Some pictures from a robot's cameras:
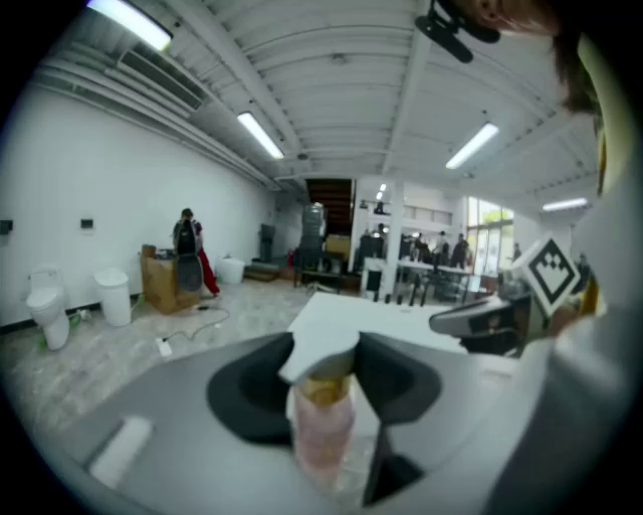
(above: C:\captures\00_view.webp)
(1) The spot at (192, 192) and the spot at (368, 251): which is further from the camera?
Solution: That would be the spot at (368, 251).
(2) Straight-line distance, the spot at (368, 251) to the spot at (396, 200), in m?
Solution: My estimate is 1.32 m.
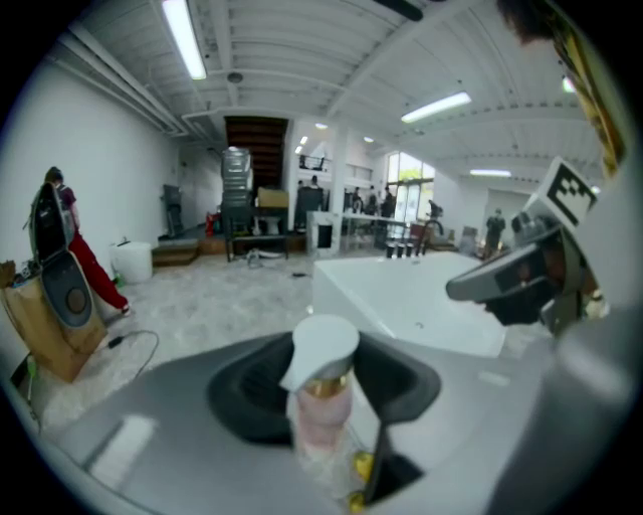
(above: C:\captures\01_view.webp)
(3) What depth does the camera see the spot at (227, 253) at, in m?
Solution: 2.06 m from the camera.
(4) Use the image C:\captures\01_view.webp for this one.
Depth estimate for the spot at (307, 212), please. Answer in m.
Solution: About 2.68 m.
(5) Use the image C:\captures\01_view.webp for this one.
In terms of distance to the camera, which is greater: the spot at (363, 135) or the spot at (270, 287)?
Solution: The more distant is the spot at (363, 135).
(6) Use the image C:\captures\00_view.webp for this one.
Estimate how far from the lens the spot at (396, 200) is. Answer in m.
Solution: It's 2.99 m away.
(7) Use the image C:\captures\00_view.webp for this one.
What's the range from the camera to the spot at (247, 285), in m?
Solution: 2.84 m.
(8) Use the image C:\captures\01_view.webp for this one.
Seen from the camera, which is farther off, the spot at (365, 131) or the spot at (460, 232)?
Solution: That's the spot at (460, 232).
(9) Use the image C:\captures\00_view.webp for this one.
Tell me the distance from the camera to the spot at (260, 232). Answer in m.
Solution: 4.20 m, roughly.
